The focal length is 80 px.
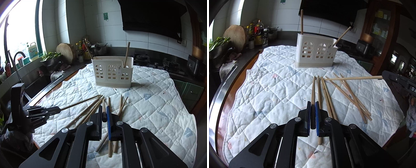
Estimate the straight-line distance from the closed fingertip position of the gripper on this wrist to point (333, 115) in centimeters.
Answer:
9.0

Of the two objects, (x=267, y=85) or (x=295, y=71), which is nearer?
(x=267, y=85)

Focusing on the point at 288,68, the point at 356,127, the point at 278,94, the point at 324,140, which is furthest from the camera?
the point at 288,68

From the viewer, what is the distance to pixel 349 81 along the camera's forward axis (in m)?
0.329

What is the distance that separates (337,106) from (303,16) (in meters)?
1.196

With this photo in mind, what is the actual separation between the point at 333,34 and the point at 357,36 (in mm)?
545

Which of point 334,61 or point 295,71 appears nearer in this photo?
point 295,71

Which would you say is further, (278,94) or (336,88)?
(336,88)

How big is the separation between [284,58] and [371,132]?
0.490m

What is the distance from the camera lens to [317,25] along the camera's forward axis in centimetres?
95.8

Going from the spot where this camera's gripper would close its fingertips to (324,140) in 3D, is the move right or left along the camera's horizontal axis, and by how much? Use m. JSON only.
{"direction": "right", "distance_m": 0.024}

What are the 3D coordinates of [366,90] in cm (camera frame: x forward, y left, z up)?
(30.6, -24.2, -3.0)

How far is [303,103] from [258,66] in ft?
0.967

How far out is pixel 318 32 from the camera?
1038 millimetres

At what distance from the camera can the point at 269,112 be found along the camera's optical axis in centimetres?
16.5

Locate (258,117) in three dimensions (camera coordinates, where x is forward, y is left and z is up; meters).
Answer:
(0.146, 0.132, -0.081)

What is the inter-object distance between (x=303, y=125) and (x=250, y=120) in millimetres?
159

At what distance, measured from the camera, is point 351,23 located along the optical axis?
3.090 ft

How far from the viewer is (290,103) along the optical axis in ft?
0.652

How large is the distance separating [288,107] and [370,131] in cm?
24.1

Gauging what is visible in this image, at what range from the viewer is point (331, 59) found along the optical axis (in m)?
0.378

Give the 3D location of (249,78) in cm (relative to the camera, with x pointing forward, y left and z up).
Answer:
(23.4, 24.7, 1.9)

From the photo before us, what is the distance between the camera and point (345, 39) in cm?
119.0

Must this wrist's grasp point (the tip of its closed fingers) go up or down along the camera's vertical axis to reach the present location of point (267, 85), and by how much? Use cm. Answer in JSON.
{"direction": "up", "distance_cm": 2.9}

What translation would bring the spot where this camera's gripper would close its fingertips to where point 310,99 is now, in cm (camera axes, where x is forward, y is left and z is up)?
(8.6, 0.9, -1.1)

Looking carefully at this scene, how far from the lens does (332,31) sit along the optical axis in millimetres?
1061

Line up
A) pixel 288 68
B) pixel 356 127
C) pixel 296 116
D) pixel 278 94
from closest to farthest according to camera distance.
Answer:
pixel 356 127 → pixel 296 116 → pixel 278 94 → pixel 288 68
